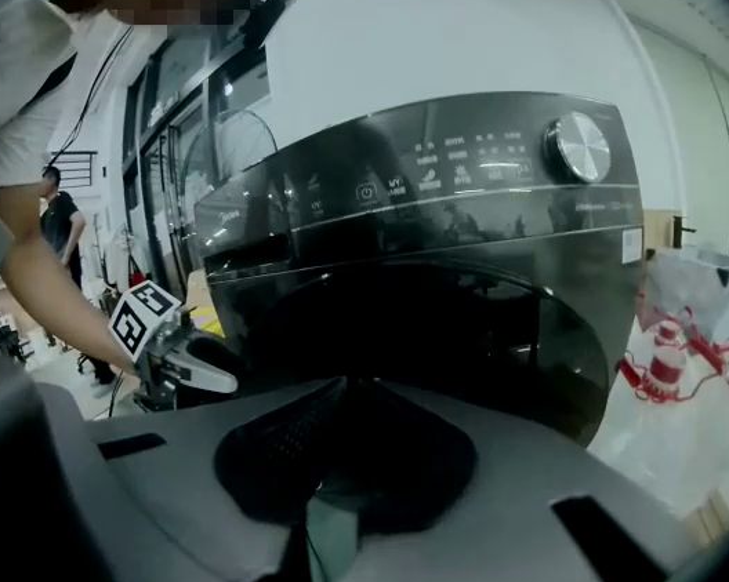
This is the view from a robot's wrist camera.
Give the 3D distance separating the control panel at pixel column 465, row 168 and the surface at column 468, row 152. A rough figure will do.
~15 mm
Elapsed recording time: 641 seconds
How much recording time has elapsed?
641 seconds
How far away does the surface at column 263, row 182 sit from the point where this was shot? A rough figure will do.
~215 mm
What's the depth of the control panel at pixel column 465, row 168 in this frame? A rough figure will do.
~150 mm
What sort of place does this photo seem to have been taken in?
It seems to be an indoor workspace or lab with white walls and tall dark-framed windows or doors.
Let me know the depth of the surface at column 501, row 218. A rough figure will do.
~158 mm
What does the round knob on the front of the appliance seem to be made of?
Shiny, brushed metal or a metal-look finish
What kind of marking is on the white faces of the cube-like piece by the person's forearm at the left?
Black square, code-like marker patterns
